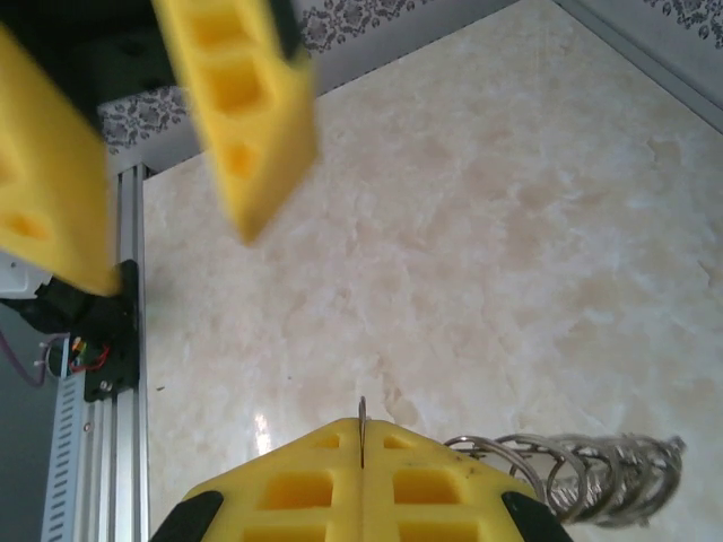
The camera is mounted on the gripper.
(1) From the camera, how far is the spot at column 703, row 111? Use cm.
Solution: Roughly 49.3 centimetres from the viewpoint.
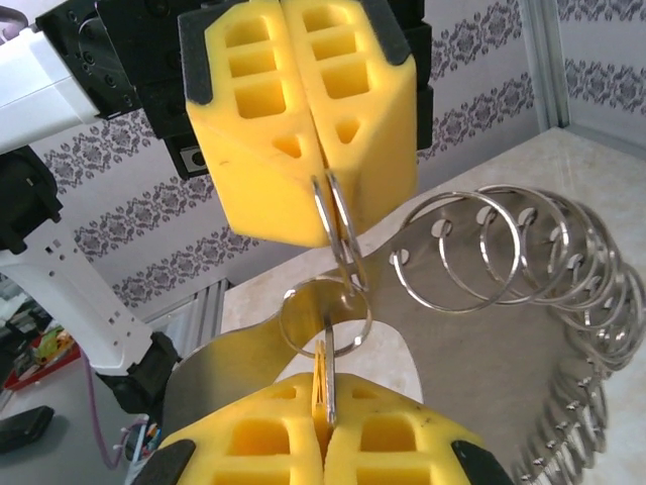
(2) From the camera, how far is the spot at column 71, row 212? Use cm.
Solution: Roughly 72.6 centimetres from the viewpoint.
